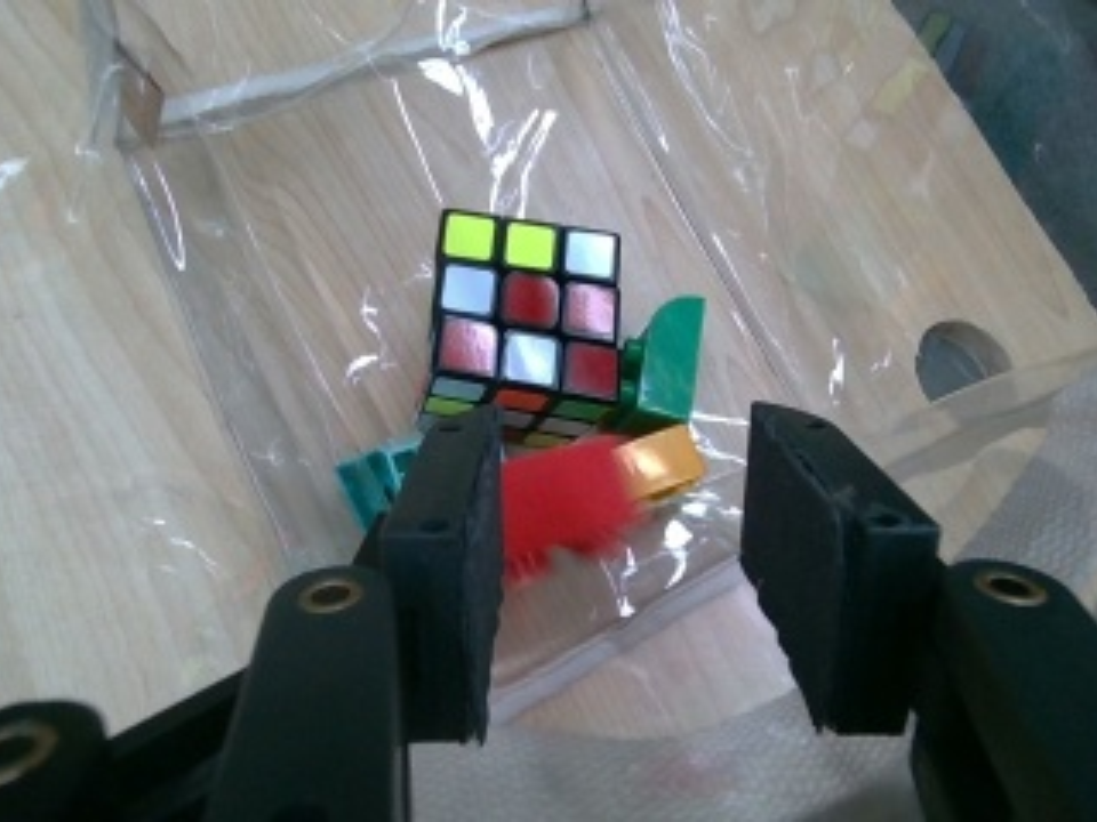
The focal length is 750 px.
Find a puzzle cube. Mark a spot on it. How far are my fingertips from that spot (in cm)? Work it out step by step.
Where the fingertips would meet: at (623, 455), depth ≈ 11.2 cm
Puzzle cube: at (526, 299), depth ≈ 22.1 cm
Forward = object depth − fingertip depth = 22.1 − 11.2 = 10.9 cm
Right of the fingertips ≈ -2.0 cm
Down from the fingertips ≈ -4.0 cm
Distance = √(forward² + right² + down²) = √(10.9² + (-2.0)² + (-4.0)²) = 11.8 cm
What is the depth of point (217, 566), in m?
0.237
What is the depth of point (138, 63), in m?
0.222
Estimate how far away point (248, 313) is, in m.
0.261
